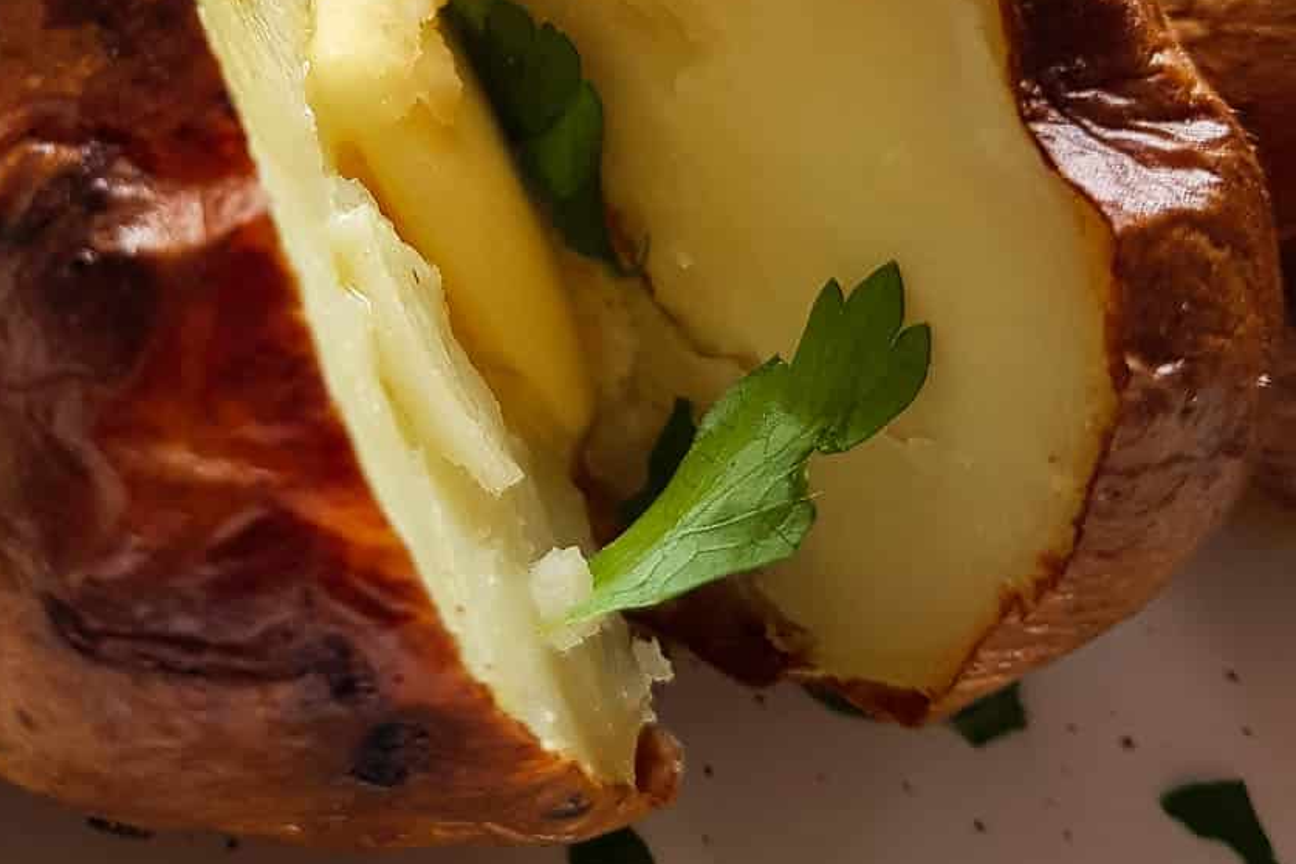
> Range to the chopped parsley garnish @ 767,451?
22.1 cm
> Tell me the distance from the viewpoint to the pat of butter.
22.5 cm
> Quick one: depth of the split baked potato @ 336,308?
20.5 cm
